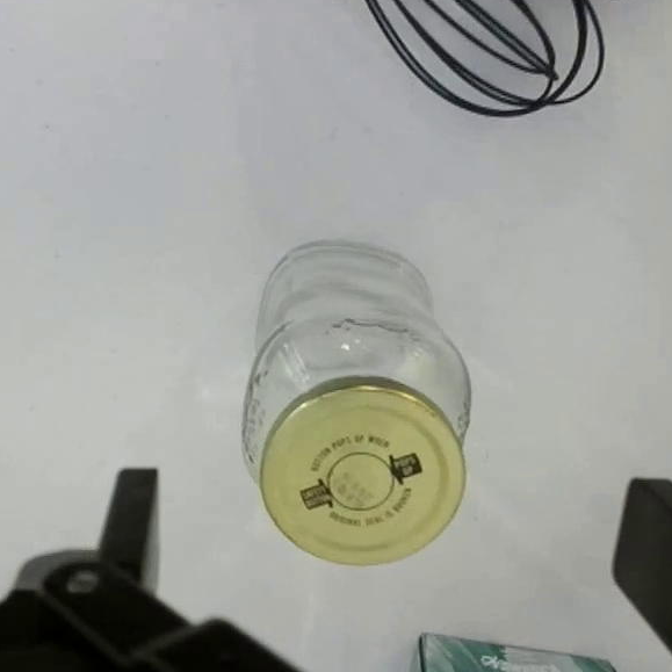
Camera-wise, the tissue box near (457,665) or the bottle near (360,387), which is closer?

bottle

distance the tissue box near (457,665) and the lid near (360,462)
In cm, please. A rough figure will do. Digits only.

27

Do you know how wide the lid near (360,462) is? In cm, please. A rough figure will do. Digits only.

6

